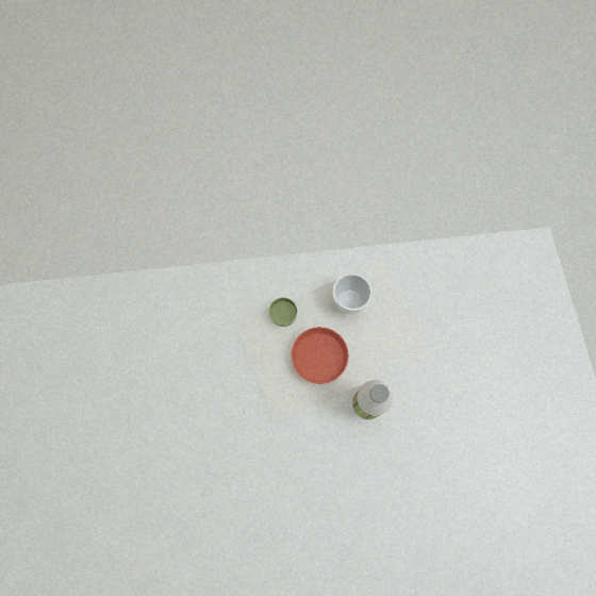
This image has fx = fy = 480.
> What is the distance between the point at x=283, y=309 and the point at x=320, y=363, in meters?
0.136 m
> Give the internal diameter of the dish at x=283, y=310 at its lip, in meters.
0.055 m
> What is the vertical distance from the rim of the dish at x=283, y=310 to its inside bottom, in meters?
0.019 m
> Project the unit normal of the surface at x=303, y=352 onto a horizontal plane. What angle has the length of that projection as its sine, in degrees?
0°
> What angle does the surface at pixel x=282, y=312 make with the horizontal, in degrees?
0°
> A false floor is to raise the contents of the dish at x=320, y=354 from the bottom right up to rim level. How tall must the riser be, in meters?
0.022 m
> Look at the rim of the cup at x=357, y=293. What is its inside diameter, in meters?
0.069 m
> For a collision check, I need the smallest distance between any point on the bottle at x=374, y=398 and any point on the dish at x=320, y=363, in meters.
0.043 m
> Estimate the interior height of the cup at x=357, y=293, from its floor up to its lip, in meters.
0.058 m
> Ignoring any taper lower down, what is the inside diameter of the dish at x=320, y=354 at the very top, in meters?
0.108 m
